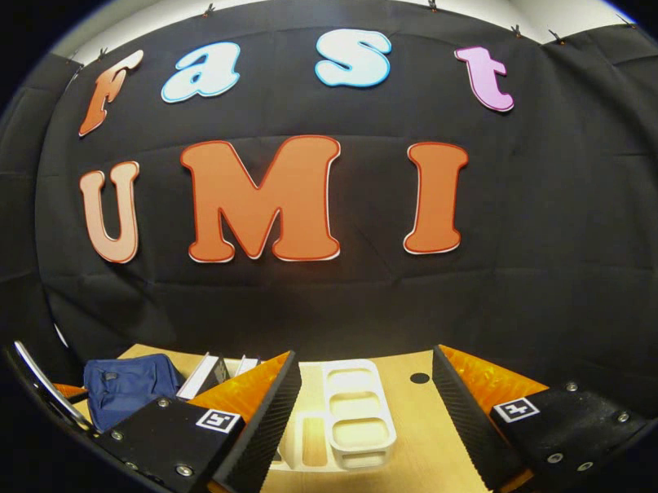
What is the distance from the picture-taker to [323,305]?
0.652 m

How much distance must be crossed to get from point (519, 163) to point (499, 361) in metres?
0.818

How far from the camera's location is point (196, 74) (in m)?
0.467

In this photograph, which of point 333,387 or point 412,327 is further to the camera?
point 412,327

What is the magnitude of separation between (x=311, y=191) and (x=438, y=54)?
63.6cm

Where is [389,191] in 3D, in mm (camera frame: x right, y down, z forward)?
(142, -150, 597)

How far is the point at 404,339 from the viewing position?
2.343 ft

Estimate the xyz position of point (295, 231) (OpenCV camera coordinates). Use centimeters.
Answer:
(-7.6, -3.7, 58.8)

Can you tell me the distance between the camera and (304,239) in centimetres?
59.6

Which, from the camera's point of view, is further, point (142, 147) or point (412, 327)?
point (412, 327)

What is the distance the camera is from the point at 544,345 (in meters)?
0.664

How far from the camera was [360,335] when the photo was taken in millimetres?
693

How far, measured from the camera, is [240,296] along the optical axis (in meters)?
0.624

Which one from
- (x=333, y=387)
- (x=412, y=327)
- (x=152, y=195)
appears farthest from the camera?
(x=412, y=327)

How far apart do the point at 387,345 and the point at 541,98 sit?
1170 millimetres

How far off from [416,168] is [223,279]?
0.566 meters

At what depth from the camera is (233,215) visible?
1.836 feet

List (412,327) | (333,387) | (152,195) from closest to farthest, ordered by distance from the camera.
1. (333,387)
2. (152,195)
3. (412,327)

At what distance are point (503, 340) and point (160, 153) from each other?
4.167ft

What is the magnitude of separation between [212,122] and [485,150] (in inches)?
28.98

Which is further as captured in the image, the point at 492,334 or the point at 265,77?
the point at 492,334

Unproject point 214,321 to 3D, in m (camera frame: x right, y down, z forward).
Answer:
(-0.321, 0.234, 0.648)

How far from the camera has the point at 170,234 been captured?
1.830 feet
